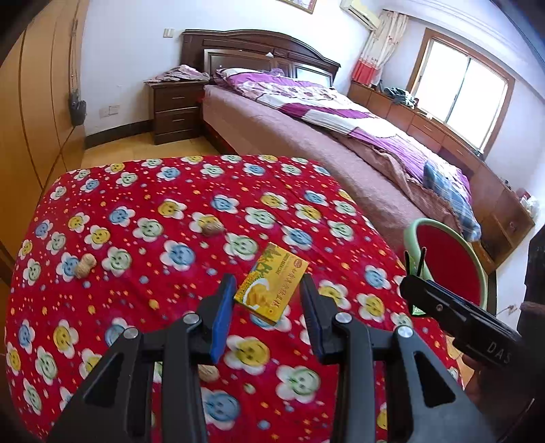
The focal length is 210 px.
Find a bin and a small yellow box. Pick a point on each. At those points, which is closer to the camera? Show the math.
Bin: pixel (446, 258), depth ≈ 34.7 cm
Small yellow box: pixel (270, 288), depth ≈ 10.8 cm
Comparison: 10.8 < 34.7
Answer: small yellow box
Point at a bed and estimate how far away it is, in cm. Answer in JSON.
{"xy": [341, 140], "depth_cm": 91.6}
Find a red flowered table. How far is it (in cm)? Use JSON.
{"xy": [136, 191], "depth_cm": 26.3}
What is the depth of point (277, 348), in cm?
16.3
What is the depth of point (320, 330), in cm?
7.3
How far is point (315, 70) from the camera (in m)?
2.036
